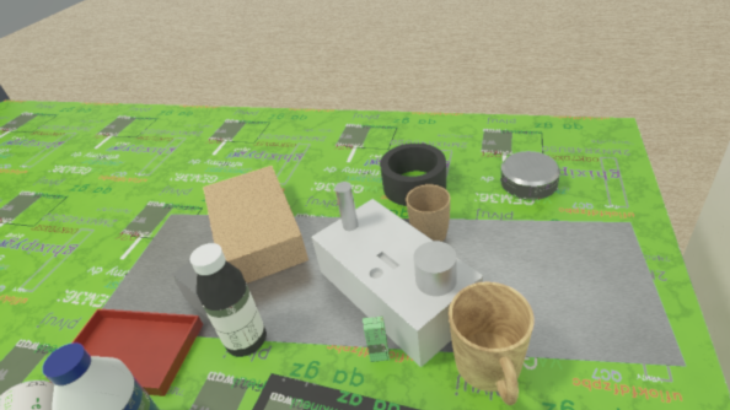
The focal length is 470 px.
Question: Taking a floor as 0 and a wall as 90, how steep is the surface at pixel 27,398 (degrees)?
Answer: 25

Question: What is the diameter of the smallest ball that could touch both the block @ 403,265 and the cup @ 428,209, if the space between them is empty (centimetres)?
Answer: 2.2

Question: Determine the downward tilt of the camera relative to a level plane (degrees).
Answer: 40

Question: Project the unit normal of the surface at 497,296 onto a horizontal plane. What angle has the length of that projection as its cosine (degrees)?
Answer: 3

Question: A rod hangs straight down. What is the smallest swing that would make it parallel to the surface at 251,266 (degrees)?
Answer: 0

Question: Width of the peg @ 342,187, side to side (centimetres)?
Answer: 2.0

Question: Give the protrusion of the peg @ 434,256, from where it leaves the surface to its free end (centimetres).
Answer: 3.7

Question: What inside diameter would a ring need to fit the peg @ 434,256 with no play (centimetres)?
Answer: 4.4

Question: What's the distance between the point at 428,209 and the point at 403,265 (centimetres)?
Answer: 14.9

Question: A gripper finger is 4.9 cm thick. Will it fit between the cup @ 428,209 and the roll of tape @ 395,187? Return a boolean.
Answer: False

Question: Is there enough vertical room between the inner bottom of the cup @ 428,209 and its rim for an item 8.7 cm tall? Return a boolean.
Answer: False

